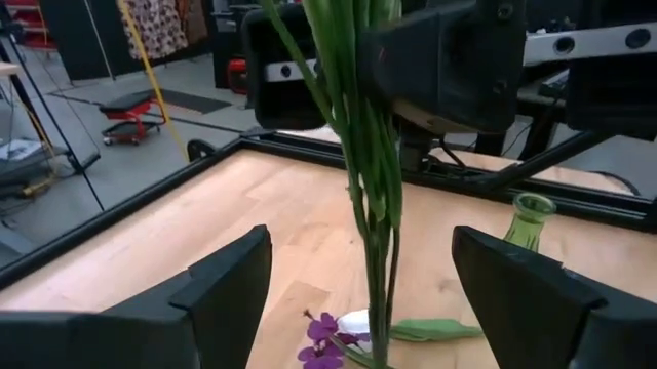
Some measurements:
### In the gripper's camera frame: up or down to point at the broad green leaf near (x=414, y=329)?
down

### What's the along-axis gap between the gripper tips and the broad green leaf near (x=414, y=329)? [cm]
15 cm

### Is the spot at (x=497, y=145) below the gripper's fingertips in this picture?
no

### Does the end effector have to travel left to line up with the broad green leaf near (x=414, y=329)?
no

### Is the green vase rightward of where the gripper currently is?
yes

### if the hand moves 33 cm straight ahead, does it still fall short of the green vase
no

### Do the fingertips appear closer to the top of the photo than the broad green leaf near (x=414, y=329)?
yes

